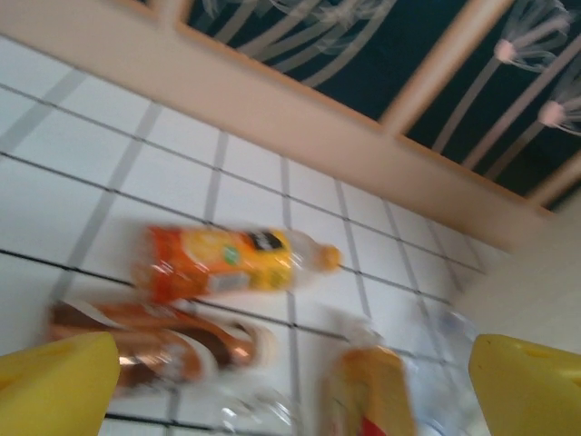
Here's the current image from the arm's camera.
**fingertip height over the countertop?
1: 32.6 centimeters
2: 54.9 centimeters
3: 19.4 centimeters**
3

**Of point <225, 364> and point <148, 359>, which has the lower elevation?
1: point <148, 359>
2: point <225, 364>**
2

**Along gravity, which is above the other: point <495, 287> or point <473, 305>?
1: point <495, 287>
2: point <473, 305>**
1

